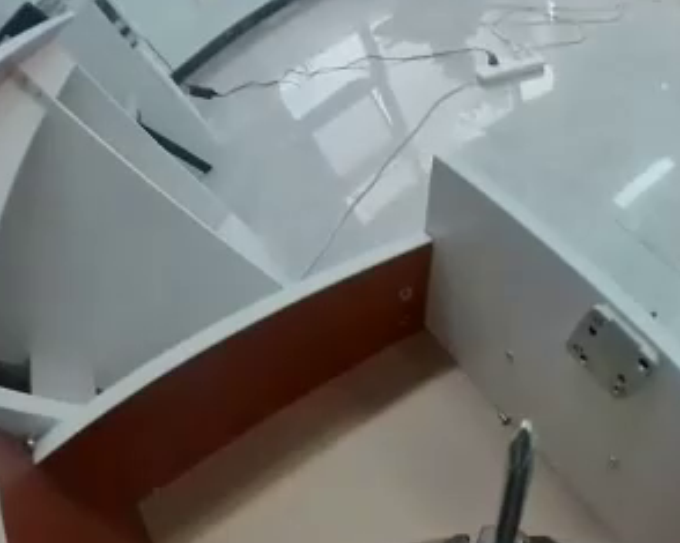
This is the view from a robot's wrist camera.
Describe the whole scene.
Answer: The camera looks down into pieces of white panel furniture, with a curved panel that is reddish brown on its inside and a beige surface below it. A metal plate with several holes is fixed to the panel on the right. Behind the furniture is a shiny pale floor with bright reflections, cables and a white power strip.
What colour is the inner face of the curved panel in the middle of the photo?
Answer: Reddish brown
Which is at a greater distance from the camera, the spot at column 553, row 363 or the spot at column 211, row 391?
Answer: the spot at column 211, row 391
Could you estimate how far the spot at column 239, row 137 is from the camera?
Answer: ~1526 millimetres
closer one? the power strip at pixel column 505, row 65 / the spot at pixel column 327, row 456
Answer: the spot at pixel column 327, row 456
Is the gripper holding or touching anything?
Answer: A narrow, dark metallic piece with a light tip sticks up at the bottom edge, but it's unclear whether it is held or is part of the gripper, and it doesn't clearly touch anything else.
